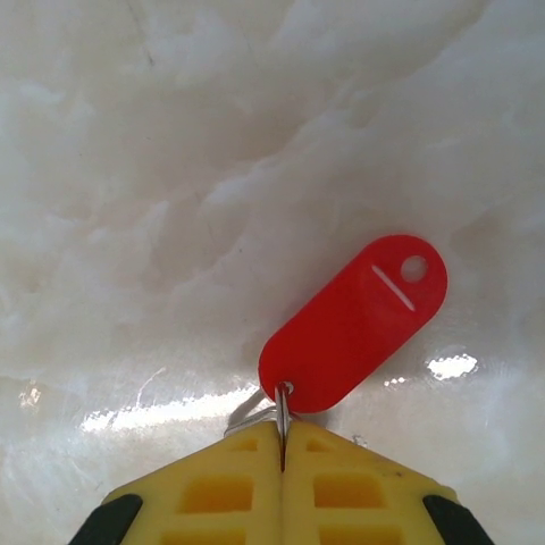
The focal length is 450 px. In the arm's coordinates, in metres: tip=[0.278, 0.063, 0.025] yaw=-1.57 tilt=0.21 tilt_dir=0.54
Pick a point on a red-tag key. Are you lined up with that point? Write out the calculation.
Red-tag key: pixel (357, 318)
Spot straight below the gripper: (289, 414)
Offset right in the image ≈ 0.015 m
Offset up in the image ≈ 0.024 m
Image right, in the arm's axes = (cos(yaw), sin(yaw)) = (cos(-1.57), sin(-1.57)) = (0.001, -1.000)
Image up, in the arm's axes = (-sin(yaw), cos(yaw)) = (1.000, 0.001)
Move = offset right * image right + offset up * image up = 0.015 * (0.001, -1.000) + 0.024 * (1.000, 0.001) = (0.024, -0.015) m
New position = tip + move = (0.278, 0.063) + (0.024, -0.015) = (0.302, 0.048) m
Length of the move = sqrt(0.024^2 + (-0.015)^2) = 0.028 m
Lined up (within 0.02 m)? 0.028 >= 0.02, so no
